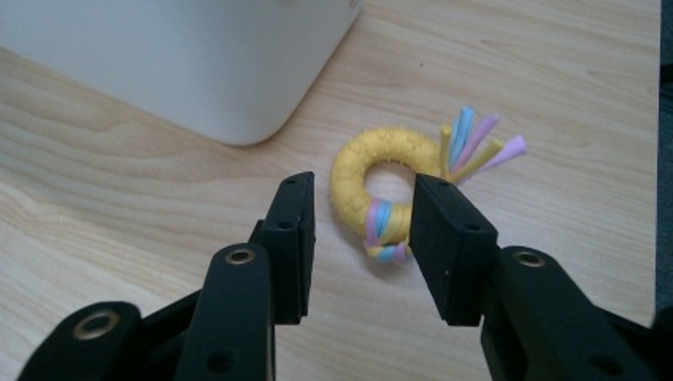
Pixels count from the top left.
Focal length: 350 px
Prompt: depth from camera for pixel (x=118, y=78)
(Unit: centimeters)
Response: approximately 18.5cm

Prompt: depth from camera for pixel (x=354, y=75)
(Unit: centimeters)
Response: approximately 23.9cm

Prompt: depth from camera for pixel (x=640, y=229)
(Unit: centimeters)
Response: approximately 19.2cm

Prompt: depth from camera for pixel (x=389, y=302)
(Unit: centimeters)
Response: approximately 17.7cm

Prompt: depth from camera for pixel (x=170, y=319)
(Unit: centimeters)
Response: approximately 6.6cm

